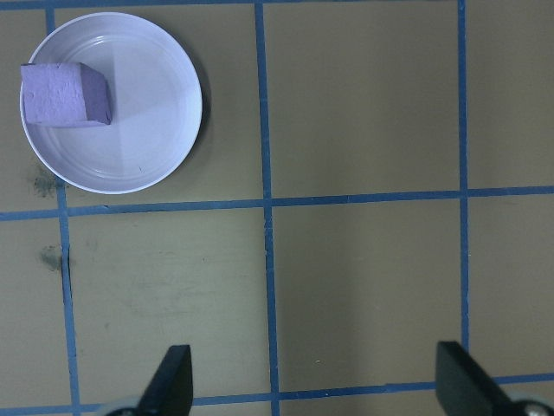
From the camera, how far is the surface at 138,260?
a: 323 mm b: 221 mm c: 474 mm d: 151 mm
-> c
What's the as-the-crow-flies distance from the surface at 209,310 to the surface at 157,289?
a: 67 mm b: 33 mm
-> a
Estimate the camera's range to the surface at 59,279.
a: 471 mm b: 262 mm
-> a
